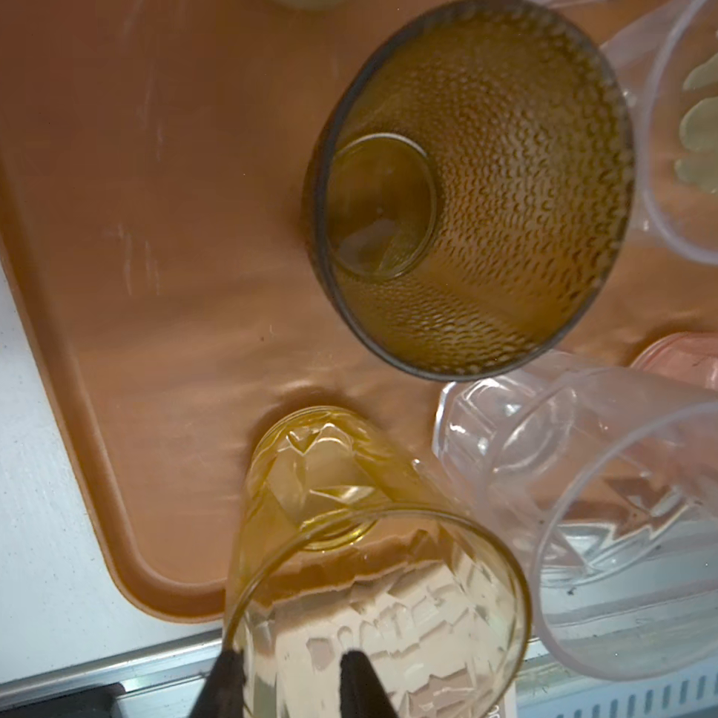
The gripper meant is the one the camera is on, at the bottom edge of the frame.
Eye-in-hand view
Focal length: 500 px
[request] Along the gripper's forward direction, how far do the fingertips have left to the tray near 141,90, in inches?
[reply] 5.0in
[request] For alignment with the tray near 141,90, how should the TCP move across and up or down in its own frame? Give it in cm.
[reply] 4.6cm left, 9.9cm up
